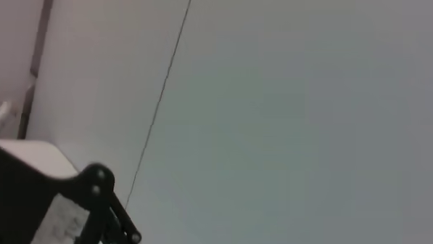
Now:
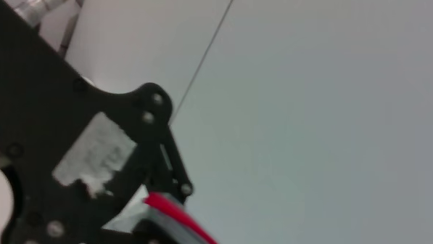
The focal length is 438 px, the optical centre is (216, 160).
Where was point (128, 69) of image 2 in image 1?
[88, 132]
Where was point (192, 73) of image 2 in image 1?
[148, 129]
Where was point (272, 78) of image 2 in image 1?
[220, 126]
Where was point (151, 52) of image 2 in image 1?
[108, 114]
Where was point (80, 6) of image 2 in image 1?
[35, 77]
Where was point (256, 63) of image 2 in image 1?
[204, 114]
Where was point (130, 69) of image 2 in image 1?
[90, 132]
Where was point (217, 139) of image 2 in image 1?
[181, 189]
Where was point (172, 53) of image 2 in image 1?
[127, 112]
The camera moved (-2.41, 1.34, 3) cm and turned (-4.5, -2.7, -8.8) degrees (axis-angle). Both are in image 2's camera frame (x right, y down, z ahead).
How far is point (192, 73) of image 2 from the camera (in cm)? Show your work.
In image 1: (148, 129)
Lens distortion: small
Corrected for the turn = (148, 129) rotated by (4.5, 2.7, 8.8) degrees = (177, 86)
Disparity in x = 177 - 192 = -15 px
Pixels from centre = 177 - 216 = -39 px
Depth = (focal length · move right - pixels from centre · move ahead) / disparity = (438 · (-2.41) - (-39) · 3) / (-15) = (-1055.58 - (-117)) / (-15) = -938.58 / (-15) = 62.6 cm
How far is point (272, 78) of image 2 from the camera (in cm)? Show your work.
In image 1: (220, 126)
Lens distortion: small
Corrected for the turn = (220, 126) rotated by (4.5, 2.7, 8.8) degrees = (249, 94)
Disparity in x = 249 - 272 = -23 px
Pixels from centre = 249 - 216 = 33 px
Depth = (focal length · move right - pixels from centre · move ahead) / disparity = (438 · (-2.41) - 33 · 3) / (-23) = (-1055.58 - 99) / (-23) = -1154.58 / (-23) = 50.2 cm
